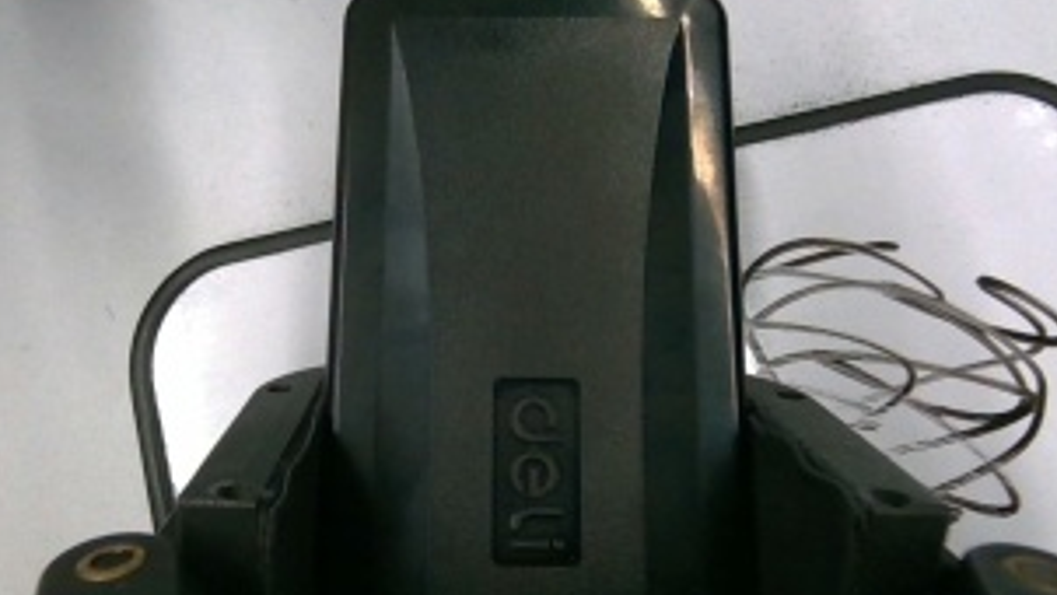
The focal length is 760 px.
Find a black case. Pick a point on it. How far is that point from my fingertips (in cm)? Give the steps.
Where the fingertips would meet: at (506, 411), depth ≈ 11.2 cm
Black case: at (537, 526), depth ≈ 7.7 cm
Ahead = object depth - fingertip depth = 7.7 - 11.2 = -3.5 cm
Right of the fingertips ≈ 0.0 cm
Down from the fingertips ≈ 1.0 cm
Total distance = √(ahead² + right² + down²) = √((-3.5)² + 0.0² + 1.0²) = 3.6 cm
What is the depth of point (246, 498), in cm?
6.1
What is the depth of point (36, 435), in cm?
12.2
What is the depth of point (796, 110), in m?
0.13
